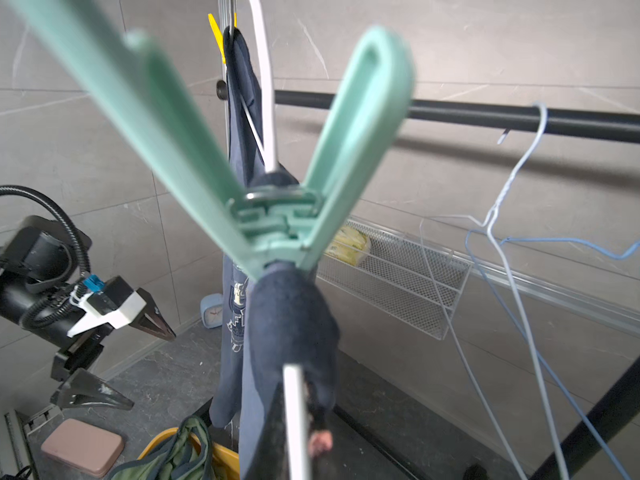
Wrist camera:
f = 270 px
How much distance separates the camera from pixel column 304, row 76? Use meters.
0.683 meters
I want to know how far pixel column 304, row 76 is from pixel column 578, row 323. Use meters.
0.758 meters
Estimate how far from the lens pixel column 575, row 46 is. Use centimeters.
42.7 centimeters
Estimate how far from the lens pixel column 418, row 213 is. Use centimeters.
64.1 centimeters
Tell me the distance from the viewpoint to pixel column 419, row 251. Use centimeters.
65.3 centimeters
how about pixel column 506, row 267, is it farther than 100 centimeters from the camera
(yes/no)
no
